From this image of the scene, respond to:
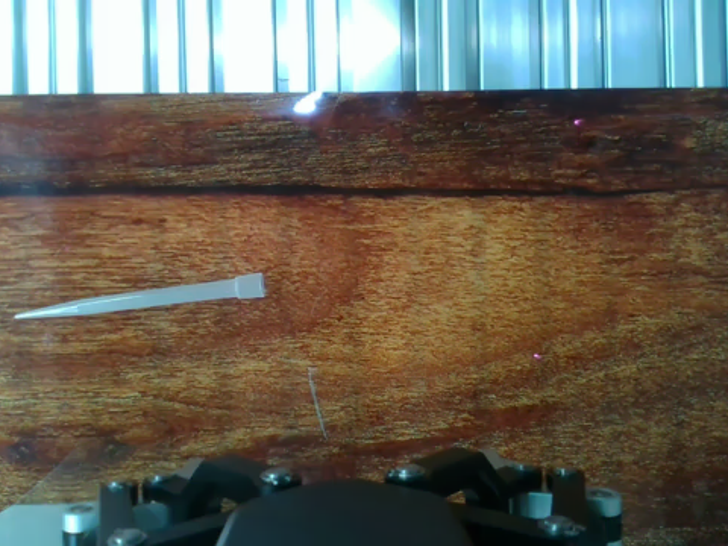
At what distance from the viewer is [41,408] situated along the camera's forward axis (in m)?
0.41

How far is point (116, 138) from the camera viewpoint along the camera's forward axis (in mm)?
408

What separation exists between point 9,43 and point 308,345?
10.00 inches

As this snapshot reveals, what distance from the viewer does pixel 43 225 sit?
407mm

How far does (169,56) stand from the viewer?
1.349ft

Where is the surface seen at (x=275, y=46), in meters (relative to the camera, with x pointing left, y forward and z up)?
(0.054, 0.413, 0.137)

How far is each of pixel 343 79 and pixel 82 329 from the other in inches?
8.54

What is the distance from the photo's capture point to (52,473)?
40.9cm

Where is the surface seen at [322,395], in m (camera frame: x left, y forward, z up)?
(0.025, 0.414, -0.074)

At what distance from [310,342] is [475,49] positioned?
0.669 feet

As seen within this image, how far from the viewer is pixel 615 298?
1.376 ft

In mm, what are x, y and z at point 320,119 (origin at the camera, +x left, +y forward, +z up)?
(26, 413, 93)

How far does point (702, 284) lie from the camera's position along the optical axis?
0.42 meters

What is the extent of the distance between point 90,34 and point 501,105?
0.25m

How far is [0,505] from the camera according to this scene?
0.41 m

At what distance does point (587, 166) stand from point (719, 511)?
0.23 meters

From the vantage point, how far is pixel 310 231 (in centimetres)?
41.3

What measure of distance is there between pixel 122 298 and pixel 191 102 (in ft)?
0.41
